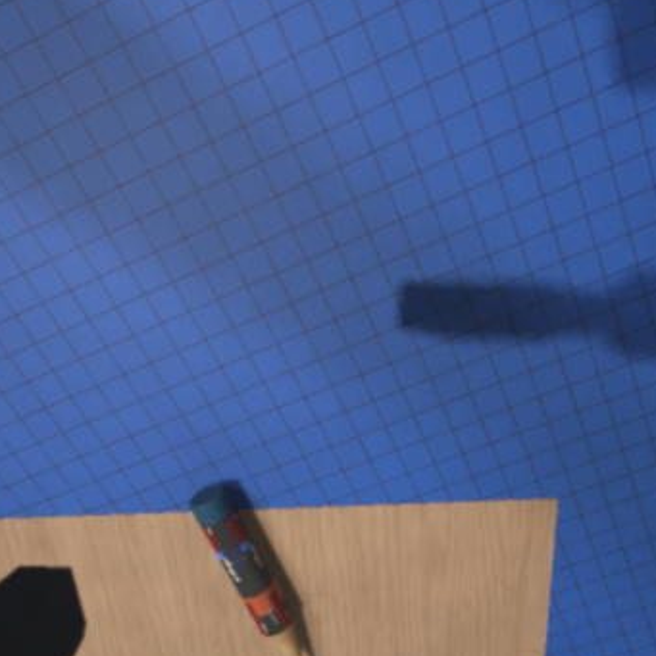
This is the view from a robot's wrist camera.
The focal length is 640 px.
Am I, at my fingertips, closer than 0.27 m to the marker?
Yes.

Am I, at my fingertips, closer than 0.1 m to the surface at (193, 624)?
No.

